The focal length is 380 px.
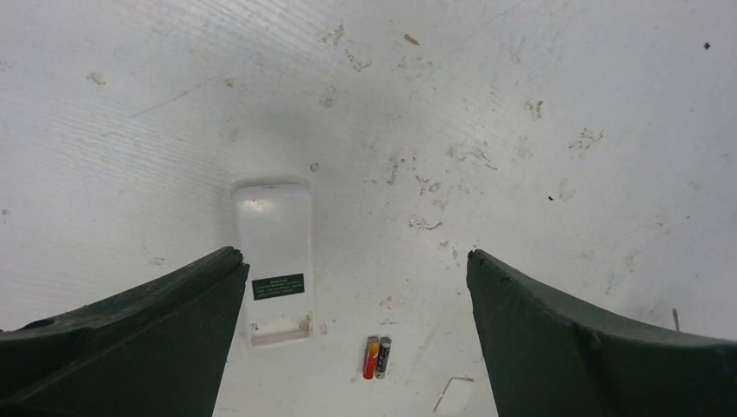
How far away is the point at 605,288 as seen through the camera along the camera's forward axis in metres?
0.428

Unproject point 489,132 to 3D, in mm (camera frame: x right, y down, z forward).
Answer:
(100, -65, 303)

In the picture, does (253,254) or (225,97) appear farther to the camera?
(253,254)

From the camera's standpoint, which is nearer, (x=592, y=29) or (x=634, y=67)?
(x=592, y=29)

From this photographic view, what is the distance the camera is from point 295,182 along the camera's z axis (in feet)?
0.883

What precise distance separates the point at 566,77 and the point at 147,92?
1.012 ft

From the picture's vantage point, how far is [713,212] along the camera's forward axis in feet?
1.431

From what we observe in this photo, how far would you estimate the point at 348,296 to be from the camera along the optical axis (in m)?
0.322

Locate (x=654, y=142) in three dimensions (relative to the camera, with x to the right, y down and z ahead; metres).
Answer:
(0.282, -0.069, 0.364)

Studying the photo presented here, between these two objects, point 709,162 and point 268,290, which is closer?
point 268,290

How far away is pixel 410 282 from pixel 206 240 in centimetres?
17.4

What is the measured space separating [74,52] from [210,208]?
114 mm

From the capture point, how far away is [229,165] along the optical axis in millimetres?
252

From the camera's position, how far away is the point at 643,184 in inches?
15.05

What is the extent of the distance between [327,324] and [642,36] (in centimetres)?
36.3

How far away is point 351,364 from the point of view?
0.351 meters

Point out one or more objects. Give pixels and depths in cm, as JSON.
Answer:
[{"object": "white remote", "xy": [276, 243], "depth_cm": 26.6}]

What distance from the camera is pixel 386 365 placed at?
0.355 m
